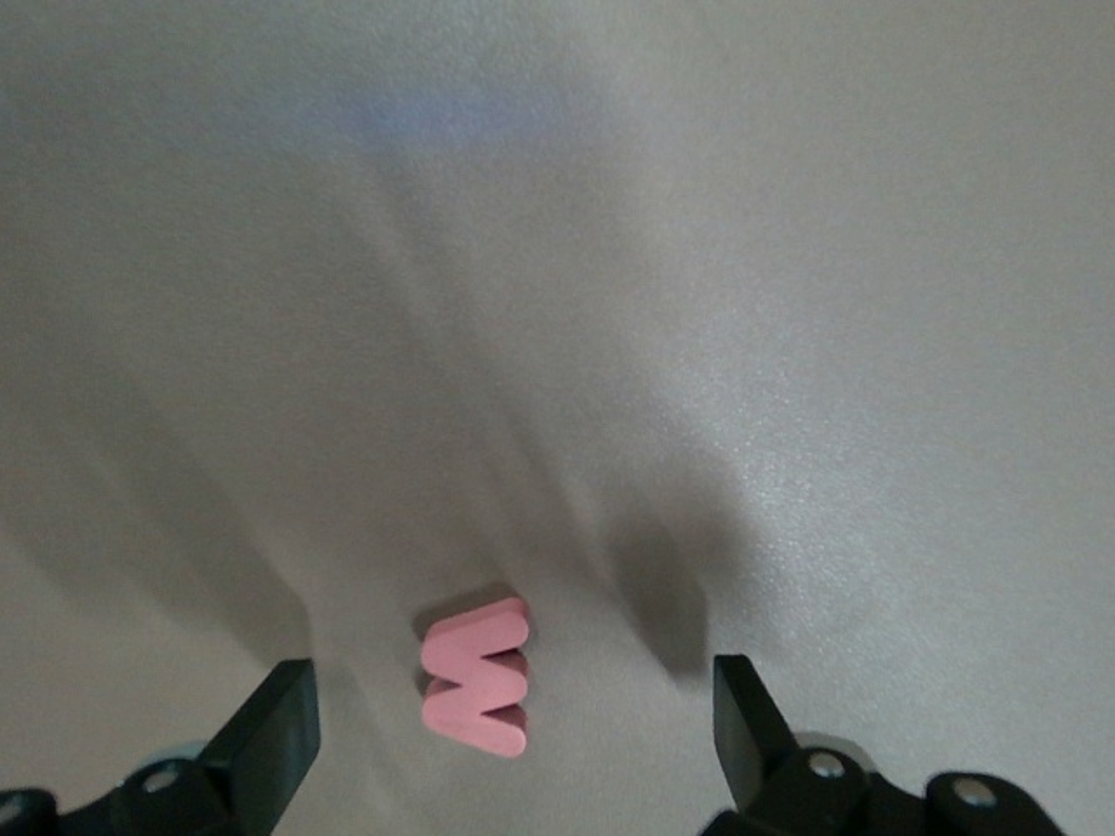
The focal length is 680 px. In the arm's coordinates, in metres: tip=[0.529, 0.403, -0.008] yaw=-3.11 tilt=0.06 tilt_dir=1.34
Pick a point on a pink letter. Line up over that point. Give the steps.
Pink letter: at (474, 662)
Going straight down, the gripper lands at: (517, 666)
Gap right in the image ≈ -0.008 m
Gap up in the image ≈ 0.009 m
Image right, in the arm's axes = (cos(yaw), sin(yaw)) = (cos(-3.11), sin(-3.11)) = (-1.000, -0.032)
Image up, in the arm's axes = (-sin(yaw), cos(yaw)) = (0.032, -1.000)
Move = gap right · image right + gap up · image up = -0.008 · (-1.000, -0.032) + 0.009 · (0.032, -1.000) = (0.008, -0.009) m
New position = tip + move = (0.529, 0.403) + (0.008, -0.009) = (0.537, 0.394) m
Length of the move = √(0.008² + (-0.009)²) = 0.012 m
Already lined up (within 0.02 m)? 0.012 < 0.02, so yes
